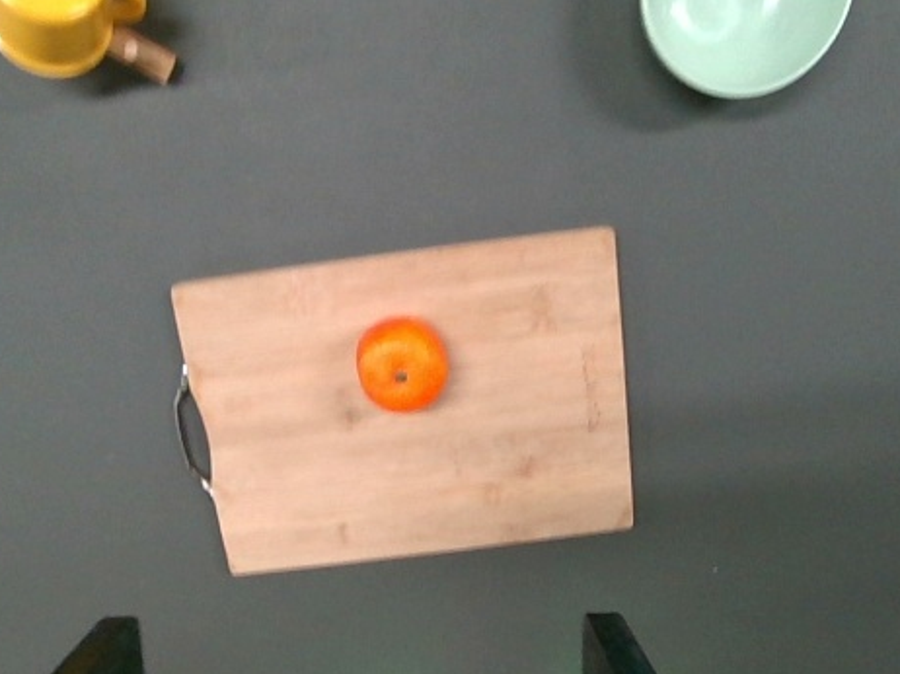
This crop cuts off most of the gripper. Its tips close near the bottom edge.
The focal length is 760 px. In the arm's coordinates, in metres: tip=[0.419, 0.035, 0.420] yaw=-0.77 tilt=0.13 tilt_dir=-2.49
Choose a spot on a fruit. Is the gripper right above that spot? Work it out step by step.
Fruit: pixel (400, 351)
Going straight down, the gripper lands at: (407, 357)
Error right in the picture ≈ -0.005 m
Error up in the picture ≈ 0.004 m
Picture right, in the arm's axes = (cos(yaw), sin(yaw)) = (cos(-0.77), sin(-0.77)) = (0.718, -0.696)
Picture up, in the arm's axes = (-sin(yaw), cos(yaw)) = (0.696, 0.718)
Move = error right × picture right + error up × picture up = -0.005 × (0.718, -0.696) + 0.004 × (0.696, 0.718) = (-0.001, 0.006) m
Target = tip + move = (0.419, 0.035) + (-0.001, 0.006) = (0.418, 0.041) m
Length of the move = √((-0.001)² + 0.006²) = 0.006 m
Lined up (within 0.02 m)? 0.006 < 0.02, so yes
